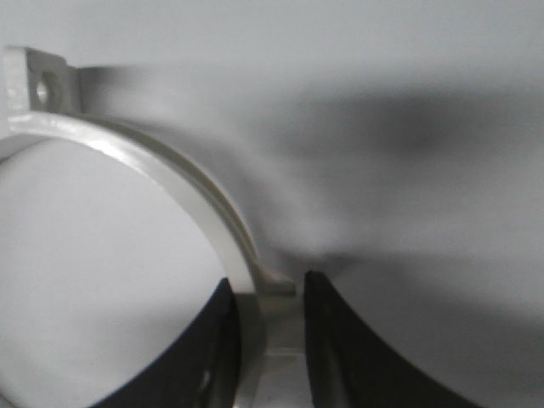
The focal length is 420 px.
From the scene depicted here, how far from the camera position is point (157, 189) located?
0.438 ft

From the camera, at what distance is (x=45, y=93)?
0.109 metres

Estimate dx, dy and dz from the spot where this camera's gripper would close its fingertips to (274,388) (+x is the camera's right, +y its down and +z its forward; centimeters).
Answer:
(-0.1, 3.1, 2.1)

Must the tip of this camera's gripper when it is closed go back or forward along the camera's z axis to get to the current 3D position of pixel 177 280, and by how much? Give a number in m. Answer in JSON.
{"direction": "forward", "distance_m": 0.021}

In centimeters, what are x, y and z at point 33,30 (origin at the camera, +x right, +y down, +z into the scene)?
(-7.3, -5.1, 13.1)

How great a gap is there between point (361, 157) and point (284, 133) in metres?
0.025

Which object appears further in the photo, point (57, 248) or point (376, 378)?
point (57, 248)

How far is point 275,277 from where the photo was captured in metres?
0.115

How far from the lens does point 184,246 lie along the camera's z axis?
0.136 m

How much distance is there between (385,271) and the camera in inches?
5.19

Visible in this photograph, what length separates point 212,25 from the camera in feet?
0.417

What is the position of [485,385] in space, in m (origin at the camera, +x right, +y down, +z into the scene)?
(0.069, 0.061, 0.134)

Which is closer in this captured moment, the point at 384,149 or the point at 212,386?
the point at 212,386

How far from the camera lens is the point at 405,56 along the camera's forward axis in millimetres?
125

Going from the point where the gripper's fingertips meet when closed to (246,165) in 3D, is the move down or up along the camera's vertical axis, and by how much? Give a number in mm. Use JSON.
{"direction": "up", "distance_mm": 41}

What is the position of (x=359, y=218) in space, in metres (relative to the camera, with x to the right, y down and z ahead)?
(0.028, 0.008, 0.131)

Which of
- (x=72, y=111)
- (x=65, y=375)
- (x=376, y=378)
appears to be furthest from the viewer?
(x=65, y=375)

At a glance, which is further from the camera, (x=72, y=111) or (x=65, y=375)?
(x=65, y=375)

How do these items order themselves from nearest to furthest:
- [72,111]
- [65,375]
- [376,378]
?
[376,378] → [72,111] → [65,375]

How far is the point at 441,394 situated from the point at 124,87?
11.6 centimetres

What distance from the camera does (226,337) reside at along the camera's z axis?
3.35 inches

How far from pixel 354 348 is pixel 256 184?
2.58 inches

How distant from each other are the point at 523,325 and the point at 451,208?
0.043 metres

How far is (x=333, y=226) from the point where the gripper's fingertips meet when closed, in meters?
0.031

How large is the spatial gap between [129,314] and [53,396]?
0.041m

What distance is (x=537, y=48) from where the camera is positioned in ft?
0.399

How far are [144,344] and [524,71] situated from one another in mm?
145
